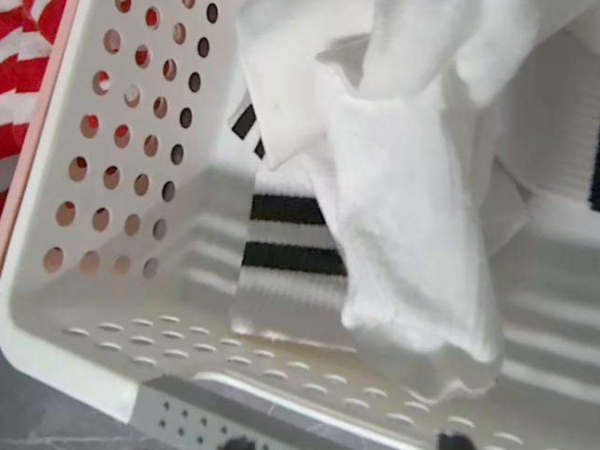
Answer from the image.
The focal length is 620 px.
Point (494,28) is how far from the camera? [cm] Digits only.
13.9
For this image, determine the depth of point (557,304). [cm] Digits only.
21.3
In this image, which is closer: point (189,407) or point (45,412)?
point (189,407)
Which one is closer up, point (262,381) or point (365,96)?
point (365,96)
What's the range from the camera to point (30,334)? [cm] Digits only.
20.7
